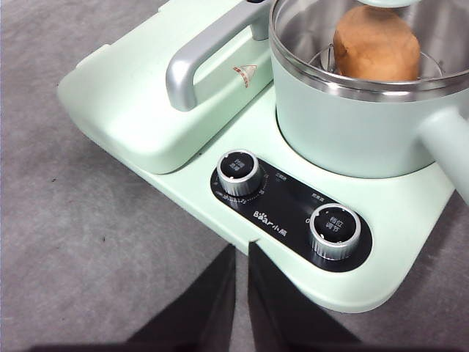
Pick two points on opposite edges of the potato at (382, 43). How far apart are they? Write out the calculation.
Actual span ≈ 5.6 cm
Opposite edges: (333, 40), (419, 46)
Span in pixels = √((419 − 333)² + (46 − 40)²) = 86 px
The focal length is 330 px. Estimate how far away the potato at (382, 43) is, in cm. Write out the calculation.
Distance from the camera = focal length × actual span ÷ span in pixels = 330 × 5.6 ÷ 86 = 21.5 cm
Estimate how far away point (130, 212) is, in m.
0.340
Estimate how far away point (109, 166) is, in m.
0.382
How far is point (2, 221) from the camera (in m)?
0.358
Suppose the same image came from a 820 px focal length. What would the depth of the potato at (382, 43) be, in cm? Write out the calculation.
Distance from the camera = focal length × actual span ÷ span in pixels = 820 × 5.6 ÷ 86 = 53.4 cm
